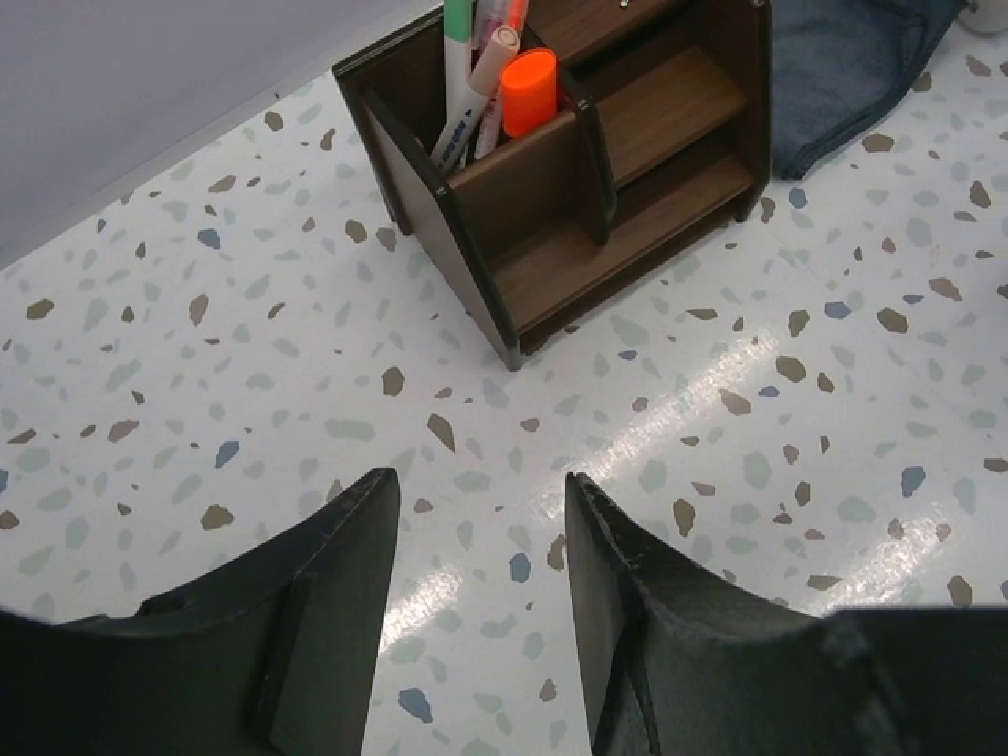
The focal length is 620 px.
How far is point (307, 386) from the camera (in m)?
0.384
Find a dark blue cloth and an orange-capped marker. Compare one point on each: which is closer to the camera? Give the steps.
Dark blue cloth: at (848, 55), depth: about 42.0 cm
Orange-capped marker: at (529, 74), depth: about 25.8 cm
Depths: 25.8 < 42.0
Answer: orange-capped marker
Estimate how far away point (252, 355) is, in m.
0.393
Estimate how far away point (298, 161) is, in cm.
43.8
